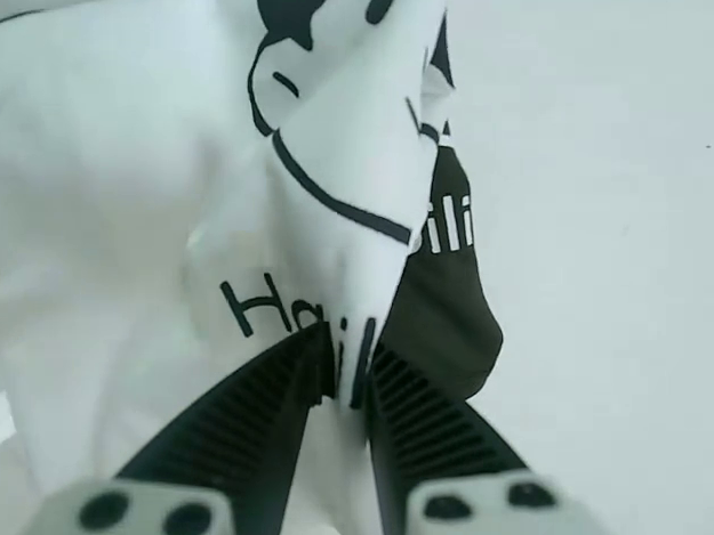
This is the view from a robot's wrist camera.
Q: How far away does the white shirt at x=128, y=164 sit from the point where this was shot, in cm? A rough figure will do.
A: 18 cm
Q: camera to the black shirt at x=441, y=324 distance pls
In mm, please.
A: 179 mm
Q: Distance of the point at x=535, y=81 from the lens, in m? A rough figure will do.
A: 0.20 m
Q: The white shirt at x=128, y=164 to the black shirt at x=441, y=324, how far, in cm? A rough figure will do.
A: 12 cm
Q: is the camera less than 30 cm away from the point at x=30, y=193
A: yes
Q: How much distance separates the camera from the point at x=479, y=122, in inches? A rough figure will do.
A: 8 in
